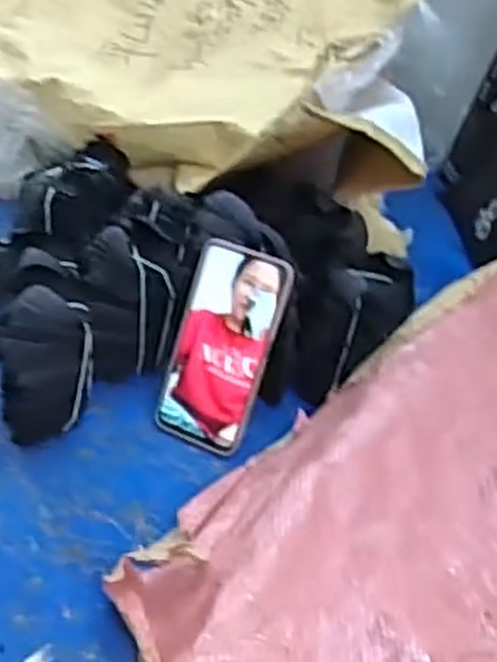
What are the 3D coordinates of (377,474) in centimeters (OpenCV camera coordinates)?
(9.8, 10.9, 64.4)

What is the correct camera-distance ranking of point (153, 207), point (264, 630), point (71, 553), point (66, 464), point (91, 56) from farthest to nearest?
point (91, 56) > point (153, 207) > point (66, 464) > point (71, 553) > point (264, 630)

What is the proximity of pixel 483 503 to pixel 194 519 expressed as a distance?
23.4cm

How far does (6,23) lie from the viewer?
106.2 cm

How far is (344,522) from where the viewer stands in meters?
0.612

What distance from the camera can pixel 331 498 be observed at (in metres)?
0.621

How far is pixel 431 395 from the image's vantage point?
0.700 m

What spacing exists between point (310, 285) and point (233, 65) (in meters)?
0.371

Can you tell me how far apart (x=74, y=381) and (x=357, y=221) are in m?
0.295

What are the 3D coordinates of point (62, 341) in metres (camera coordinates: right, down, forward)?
(-0.144, 0.008, 0.648)

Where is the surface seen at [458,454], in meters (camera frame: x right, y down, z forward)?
(0.171, 0.100, 0.690)

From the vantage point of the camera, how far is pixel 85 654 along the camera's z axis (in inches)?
20.79

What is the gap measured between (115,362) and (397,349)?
0.807ft

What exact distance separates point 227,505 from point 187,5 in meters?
0.718

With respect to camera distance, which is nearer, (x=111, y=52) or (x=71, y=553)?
(x=71, y=553)

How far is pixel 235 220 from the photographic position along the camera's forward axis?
74.7 centimetres

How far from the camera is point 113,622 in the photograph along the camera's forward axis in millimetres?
546

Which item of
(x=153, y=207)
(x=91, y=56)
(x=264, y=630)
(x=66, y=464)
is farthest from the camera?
(x=91, y=56)

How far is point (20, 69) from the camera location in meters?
1.005

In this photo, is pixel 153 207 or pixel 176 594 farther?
pixel 153 207

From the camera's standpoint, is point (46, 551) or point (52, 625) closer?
point (52, 625)

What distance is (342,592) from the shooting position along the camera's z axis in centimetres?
57.9

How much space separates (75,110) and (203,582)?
0.602 meters
